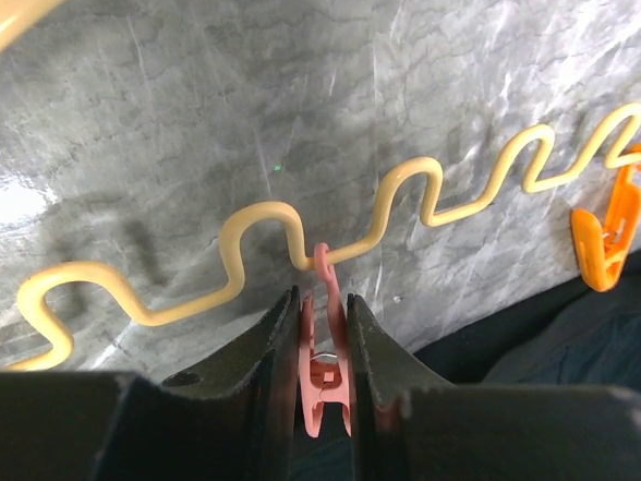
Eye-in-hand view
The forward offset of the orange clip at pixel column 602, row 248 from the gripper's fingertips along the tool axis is 0.05 metres.
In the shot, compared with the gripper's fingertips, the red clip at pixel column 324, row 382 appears lower.
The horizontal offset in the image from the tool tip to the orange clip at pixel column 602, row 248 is 0.13 metres right.
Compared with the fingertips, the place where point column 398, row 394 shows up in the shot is lower.
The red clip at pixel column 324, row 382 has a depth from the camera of 0.15 metres.
